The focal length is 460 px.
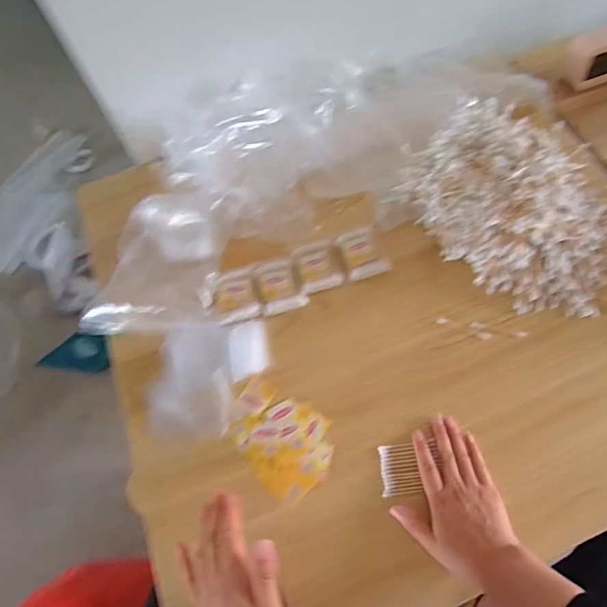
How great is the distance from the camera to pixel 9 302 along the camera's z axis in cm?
139.2

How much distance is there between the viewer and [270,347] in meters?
0.62

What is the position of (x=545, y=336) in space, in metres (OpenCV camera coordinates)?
(0.325, 0.044, 0.571)

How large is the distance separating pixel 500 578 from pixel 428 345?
0.28 meters

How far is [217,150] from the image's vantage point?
0.72 metres

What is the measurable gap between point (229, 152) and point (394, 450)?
498mm

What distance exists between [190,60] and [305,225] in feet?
1.06

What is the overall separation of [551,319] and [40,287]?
136.7 cm

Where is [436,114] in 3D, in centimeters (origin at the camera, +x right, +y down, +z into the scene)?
(21.7, -29.6, 73.5)

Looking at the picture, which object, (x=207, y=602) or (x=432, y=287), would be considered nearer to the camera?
(x=207, y=602)

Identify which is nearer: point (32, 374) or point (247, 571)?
point (247, 571)

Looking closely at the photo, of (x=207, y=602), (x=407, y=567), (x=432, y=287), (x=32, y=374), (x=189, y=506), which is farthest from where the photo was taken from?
(x=32, y=374)

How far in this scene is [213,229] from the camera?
2.185 ft

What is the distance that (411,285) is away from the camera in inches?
24.94

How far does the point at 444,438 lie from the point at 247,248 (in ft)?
1.24

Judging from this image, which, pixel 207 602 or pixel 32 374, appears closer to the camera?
pixel 207 602

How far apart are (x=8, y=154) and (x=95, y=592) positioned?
223.8 centimetres

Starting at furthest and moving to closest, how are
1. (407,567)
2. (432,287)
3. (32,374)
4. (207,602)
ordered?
(32,374)
(432,287)
(407,567)
(207,602)

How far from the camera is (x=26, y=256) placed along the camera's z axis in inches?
59.92

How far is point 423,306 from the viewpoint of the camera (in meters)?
0.62

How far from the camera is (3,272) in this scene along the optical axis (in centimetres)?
146.6

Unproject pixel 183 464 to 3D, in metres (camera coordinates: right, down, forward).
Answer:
(-0.139, 0.195, 0.562)

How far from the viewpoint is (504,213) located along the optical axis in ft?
1.80
